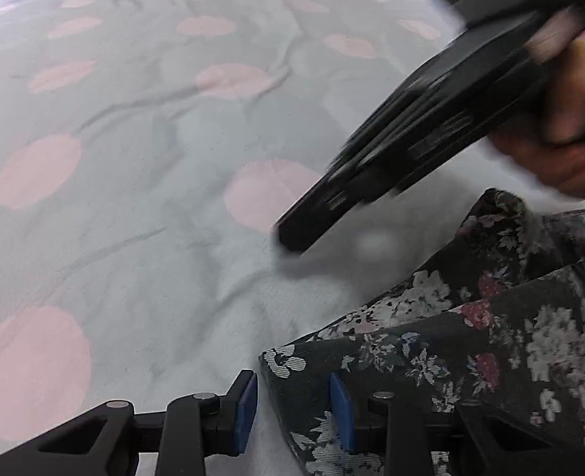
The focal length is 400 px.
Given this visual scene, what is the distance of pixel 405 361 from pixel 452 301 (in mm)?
49

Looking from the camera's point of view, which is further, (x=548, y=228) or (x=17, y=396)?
(x=548, y=228)

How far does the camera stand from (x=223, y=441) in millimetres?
85

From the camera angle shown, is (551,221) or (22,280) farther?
(551,221)

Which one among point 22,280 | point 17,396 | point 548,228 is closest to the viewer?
point 17,396

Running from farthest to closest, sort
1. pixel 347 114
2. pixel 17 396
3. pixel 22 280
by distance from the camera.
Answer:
pixel 347 114, pixel 22 280, pixel 17 396

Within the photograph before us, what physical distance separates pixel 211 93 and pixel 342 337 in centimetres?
24.5

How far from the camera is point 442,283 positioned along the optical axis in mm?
204

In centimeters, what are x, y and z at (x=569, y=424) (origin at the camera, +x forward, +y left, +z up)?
(17.2, -16.6, -10.6)

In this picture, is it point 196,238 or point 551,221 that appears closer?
point 196,238

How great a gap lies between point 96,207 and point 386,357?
0.633ft

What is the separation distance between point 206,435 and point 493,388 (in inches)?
6.24

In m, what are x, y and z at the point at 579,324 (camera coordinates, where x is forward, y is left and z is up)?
(0.201, -0.186, -0.051)

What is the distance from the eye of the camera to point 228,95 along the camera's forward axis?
32.4 centimetres

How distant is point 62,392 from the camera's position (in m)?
0.16

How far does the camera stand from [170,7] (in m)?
0.46

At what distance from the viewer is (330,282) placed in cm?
22.3

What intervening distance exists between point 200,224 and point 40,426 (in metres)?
0.15

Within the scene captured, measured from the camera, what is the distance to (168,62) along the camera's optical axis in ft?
1.15

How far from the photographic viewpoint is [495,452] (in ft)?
0.20

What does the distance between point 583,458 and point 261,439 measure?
140 mm

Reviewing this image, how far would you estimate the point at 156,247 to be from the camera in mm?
218

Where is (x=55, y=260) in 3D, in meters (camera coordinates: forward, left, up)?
(0.200, 0.139, -0.010)
